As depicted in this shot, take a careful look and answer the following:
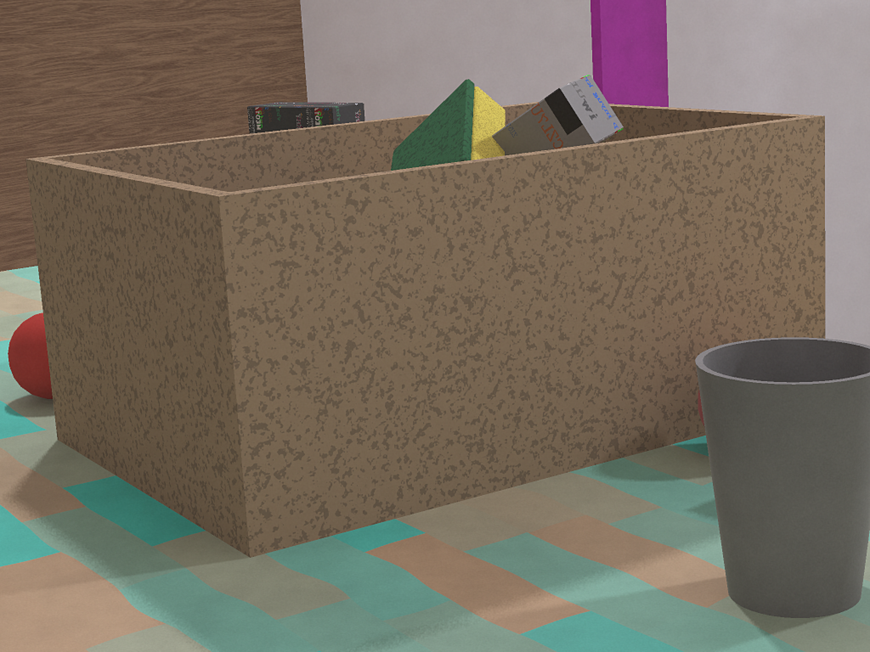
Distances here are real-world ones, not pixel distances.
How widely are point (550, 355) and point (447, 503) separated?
94mm

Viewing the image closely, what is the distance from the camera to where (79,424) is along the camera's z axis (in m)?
0.907

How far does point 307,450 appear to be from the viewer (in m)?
0.740

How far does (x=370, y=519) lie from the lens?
30.14 inches

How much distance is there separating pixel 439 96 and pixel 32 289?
3529mm

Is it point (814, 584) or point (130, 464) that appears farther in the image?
point (130, 464)

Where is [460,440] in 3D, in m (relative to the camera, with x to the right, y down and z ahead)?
(0.013, 0.057, 0.788)

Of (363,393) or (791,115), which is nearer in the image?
(363,393)

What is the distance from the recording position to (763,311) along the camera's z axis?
0.890m

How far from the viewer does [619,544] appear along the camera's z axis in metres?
0.722

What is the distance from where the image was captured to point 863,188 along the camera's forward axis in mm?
4119

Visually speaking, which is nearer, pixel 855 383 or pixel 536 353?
pixel 855 383

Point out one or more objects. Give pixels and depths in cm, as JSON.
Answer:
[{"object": "cup", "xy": [790, 470], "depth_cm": 61.0}]

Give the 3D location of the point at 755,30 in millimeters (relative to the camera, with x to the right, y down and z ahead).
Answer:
(861, -795, 4208)

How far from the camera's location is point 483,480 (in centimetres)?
79.9

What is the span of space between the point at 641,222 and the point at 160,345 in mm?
260

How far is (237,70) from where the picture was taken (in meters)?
4.936

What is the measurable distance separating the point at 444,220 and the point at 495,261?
38 millimetres
